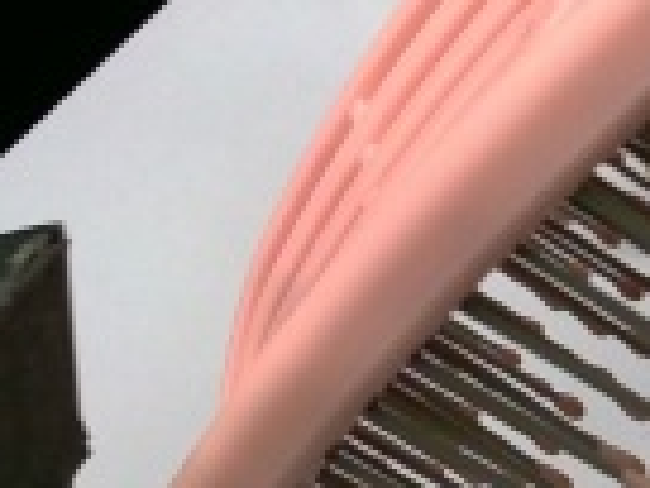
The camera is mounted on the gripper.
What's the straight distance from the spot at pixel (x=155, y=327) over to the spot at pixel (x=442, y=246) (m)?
Just about 0.332 meters.
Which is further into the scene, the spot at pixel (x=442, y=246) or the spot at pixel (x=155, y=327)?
The spot at pixel (x=155, y=327) is the more distant one.
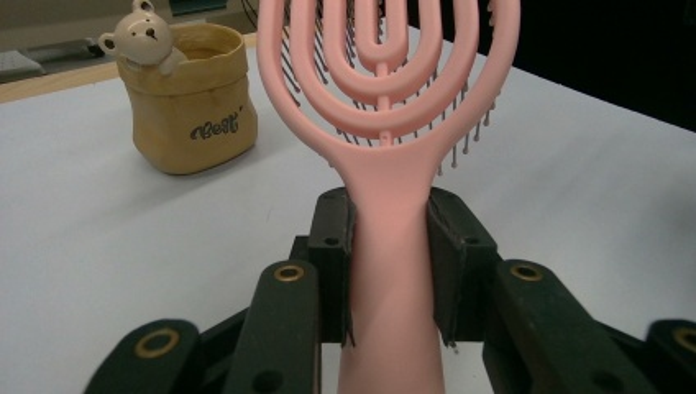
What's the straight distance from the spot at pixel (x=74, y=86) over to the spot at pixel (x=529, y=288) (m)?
Just about 0.447 meters.
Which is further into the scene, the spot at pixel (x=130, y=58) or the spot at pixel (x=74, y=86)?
The spot at pixel (x=74, y=86) is the more distant one.
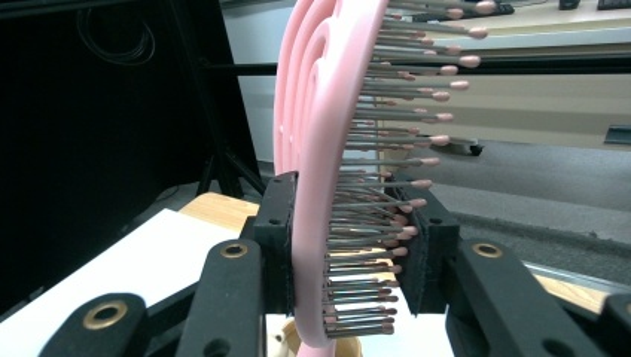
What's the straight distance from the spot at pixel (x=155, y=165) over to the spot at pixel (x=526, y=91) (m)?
Just about 1.565 meters.
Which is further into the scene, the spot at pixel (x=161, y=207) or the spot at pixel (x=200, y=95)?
The spot at pixel (x=161, y=207) is the more distant one.
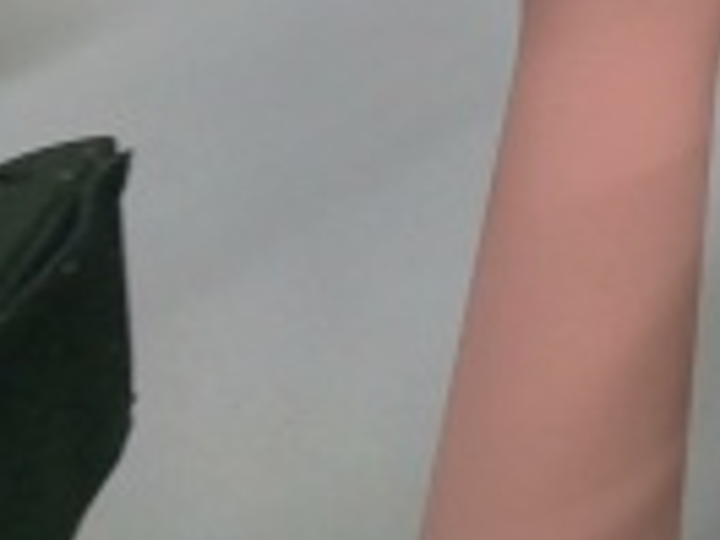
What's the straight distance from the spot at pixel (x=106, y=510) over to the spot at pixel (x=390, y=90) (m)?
Just about 0.119 meters.
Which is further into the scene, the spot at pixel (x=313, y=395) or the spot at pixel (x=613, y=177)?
The spot at pixel (x=313, y=395) is the more distant one.
